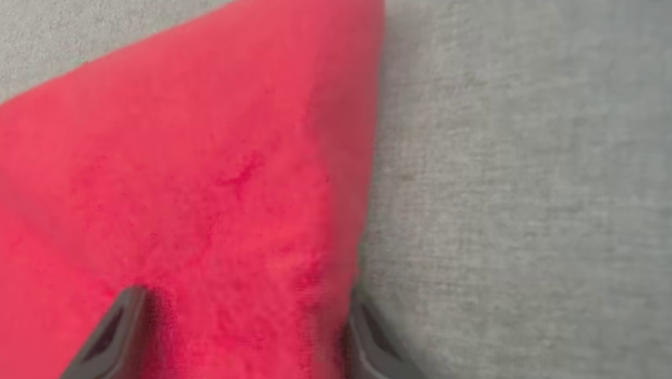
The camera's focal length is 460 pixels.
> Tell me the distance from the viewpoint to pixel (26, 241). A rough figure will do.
12 cm
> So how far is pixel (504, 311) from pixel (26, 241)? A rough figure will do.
12 cm
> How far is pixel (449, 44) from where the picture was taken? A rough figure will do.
10 cm
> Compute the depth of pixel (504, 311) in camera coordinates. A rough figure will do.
8 cm
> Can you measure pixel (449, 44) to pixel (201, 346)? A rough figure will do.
8 cm
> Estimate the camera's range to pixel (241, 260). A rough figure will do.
9 cm
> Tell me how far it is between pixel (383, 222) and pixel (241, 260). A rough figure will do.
3 cm
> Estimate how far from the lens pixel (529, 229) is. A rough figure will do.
8 cm
